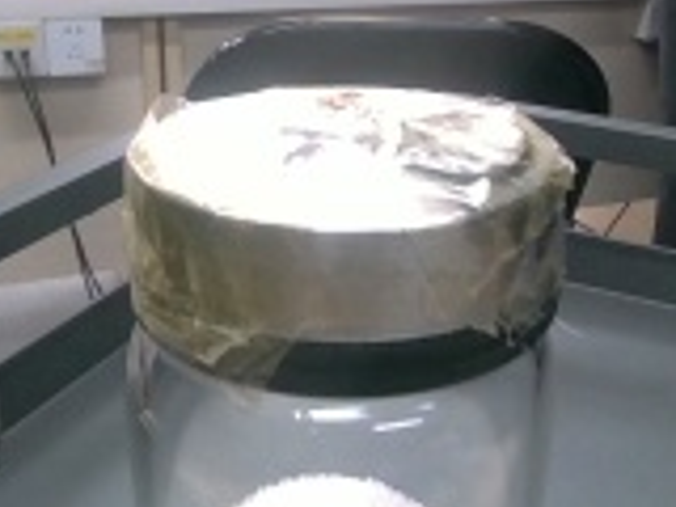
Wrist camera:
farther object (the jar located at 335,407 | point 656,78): point 656,78
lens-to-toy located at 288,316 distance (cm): Toy not found
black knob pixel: No black knob visible
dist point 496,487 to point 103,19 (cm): 141
